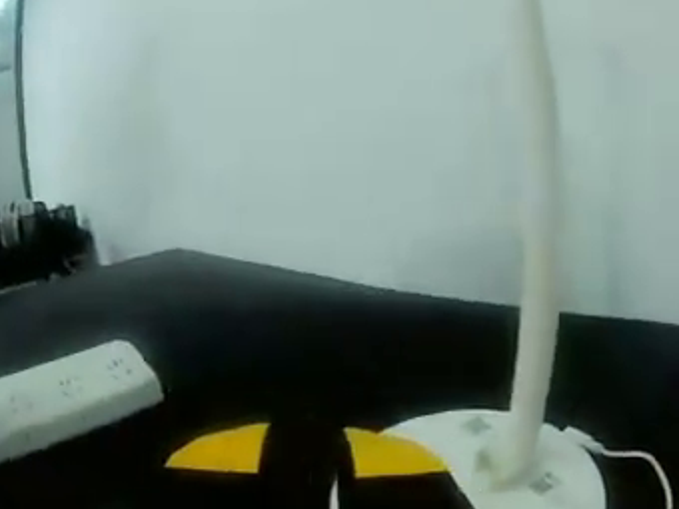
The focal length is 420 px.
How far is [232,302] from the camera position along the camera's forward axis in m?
0.541

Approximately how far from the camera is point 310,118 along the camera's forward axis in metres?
0.587

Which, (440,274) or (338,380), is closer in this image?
(338,380)

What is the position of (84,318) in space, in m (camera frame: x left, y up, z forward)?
(0.348, -0.092, 0.502)

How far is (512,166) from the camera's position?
0.429 meters

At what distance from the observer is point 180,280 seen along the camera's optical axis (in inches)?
25.80

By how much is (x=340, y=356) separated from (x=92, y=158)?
1.211 metres

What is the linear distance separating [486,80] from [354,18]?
0.200m

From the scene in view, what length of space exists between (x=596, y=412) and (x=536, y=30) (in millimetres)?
249

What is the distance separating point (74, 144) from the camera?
129.1cm

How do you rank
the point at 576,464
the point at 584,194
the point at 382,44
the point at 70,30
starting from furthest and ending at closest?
the point at 70,30
the point at 382,44
the point at 584,194
the point at 576,464

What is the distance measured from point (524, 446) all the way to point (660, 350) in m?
0.225

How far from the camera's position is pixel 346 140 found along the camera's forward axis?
56.0 cm

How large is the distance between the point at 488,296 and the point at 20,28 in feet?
9.410

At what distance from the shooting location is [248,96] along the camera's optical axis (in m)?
0.656

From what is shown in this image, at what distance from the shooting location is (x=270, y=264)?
2.374 ft

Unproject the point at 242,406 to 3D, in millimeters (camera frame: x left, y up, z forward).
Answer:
(73, -118, 307)

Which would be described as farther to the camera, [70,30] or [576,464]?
[70,30]

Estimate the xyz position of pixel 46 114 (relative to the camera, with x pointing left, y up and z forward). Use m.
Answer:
(1.342, 0.641, 1.532)

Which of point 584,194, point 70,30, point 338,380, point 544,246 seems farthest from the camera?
point 70,30

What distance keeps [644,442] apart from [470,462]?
0.124m

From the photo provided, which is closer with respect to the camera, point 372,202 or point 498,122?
point 498,122

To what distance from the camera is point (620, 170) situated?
1.160ft
